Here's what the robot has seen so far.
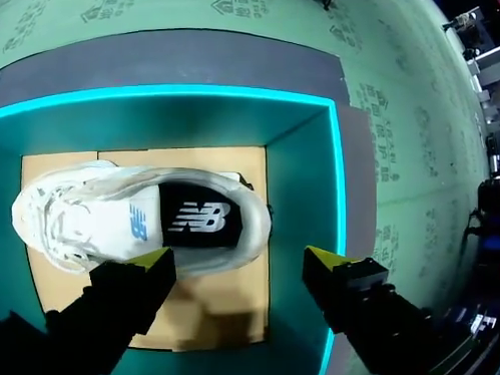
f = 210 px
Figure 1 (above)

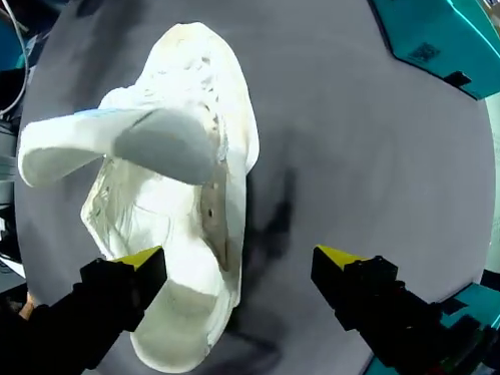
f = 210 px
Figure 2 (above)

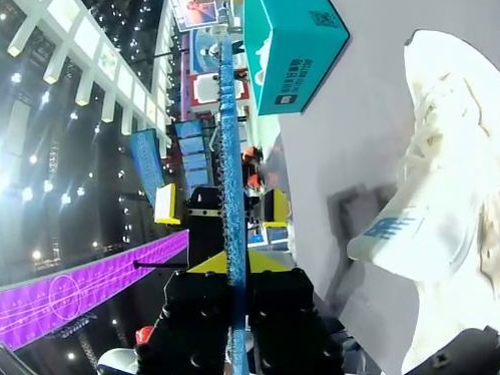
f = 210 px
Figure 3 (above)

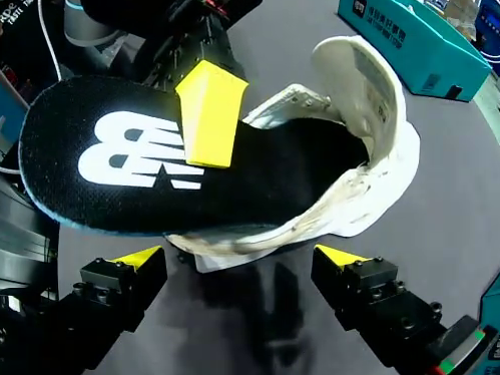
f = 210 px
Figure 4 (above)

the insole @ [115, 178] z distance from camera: 53mm
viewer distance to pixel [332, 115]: 154mm
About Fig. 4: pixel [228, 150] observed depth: 83mm
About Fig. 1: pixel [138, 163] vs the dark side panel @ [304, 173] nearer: The dark side panel @ [304, 173]
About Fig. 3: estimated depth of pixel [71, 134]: 4173mm
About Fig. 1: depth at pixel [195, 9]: 1005mm
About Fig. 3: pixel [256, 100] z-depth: 619mm
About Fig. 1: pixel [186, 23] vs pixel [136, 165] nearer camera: Pixel [136, 165]
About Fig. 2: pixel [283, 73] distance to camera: 207mm
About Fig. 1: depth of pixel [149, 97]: 105mm
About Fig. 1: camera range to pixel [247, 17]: 1108mm
